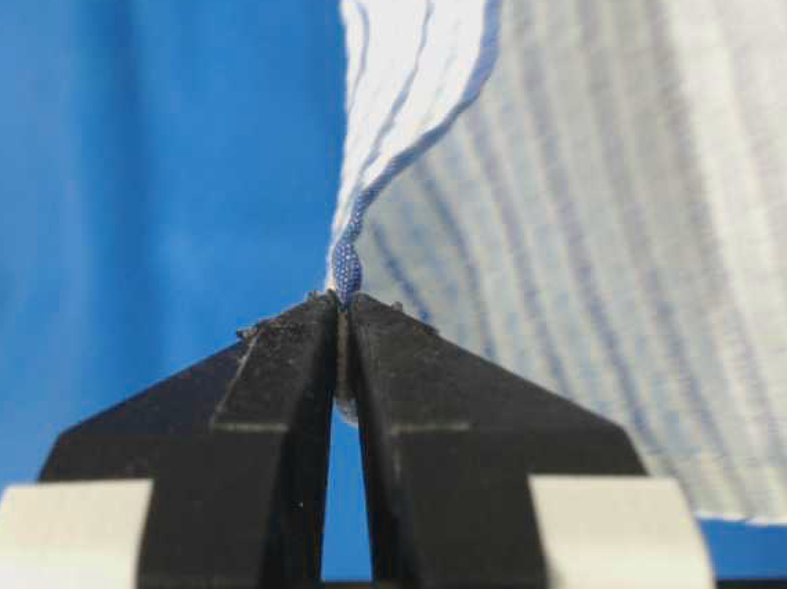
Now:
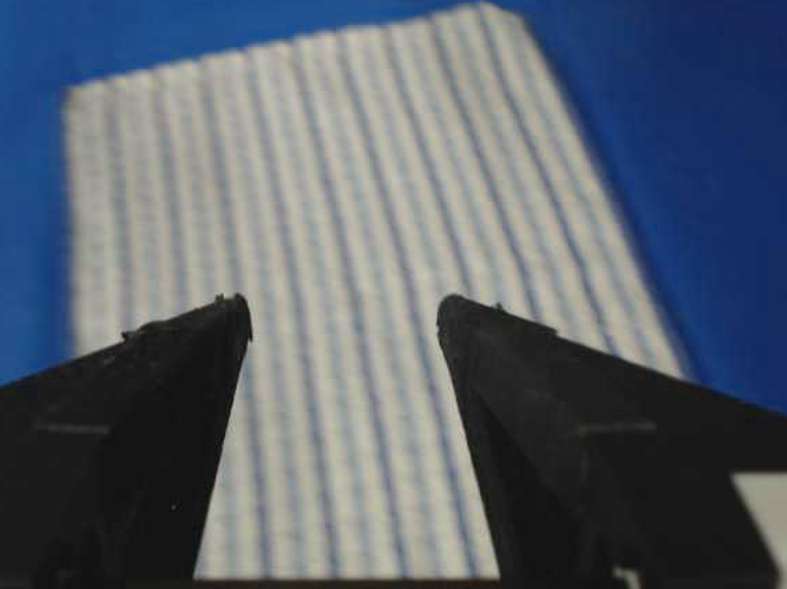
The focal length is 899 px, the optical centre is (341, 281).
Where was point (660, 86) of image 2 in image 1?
out of view
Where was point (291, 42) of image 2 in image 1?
out of view
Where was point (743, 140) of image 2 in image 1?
out of view
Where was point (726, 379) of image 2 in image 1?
out of view
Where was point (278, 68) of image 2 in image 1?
out of view
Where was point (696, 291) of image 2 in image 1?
out of view
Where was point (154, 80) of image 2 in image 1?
out of view
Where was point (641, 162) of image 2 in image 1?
out of view
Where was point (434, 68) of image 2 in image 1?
out of view
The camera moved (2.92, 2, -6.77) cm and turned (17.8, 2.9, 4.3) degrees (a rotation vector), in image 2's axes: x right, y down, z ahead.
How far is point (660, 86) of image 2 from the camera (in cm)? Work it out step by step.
Same point in image 1: out of view, so can't triangulate
Estimated depth ≈ 48.3 cm
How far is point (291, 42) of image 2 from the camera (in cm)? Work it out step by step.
Same point in image 1: out of view, so can't triangulate
Estimated depth ≈ 52.2 cm
